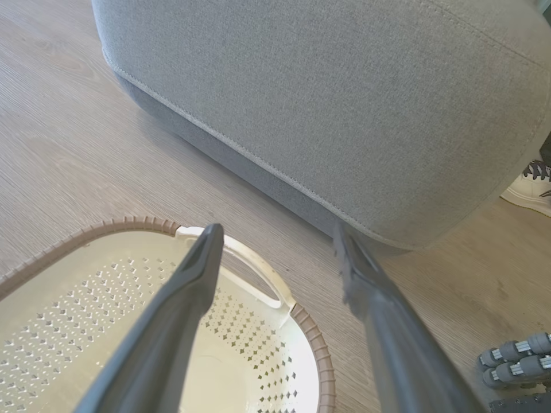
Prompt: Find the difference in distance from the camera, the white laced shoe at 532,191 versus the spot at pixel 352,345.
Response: 29.0 cm

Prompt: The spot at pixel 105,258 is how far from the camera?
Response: 23.9 cm

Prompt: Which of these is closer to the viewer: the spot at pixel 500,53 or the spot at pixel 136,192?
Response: the spot at pixel 500,53

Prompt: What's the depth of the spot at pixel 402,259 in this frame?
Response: 48.6 cm

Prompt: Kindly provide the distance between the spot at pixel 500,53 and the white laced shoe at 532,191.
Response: 66.3 cm

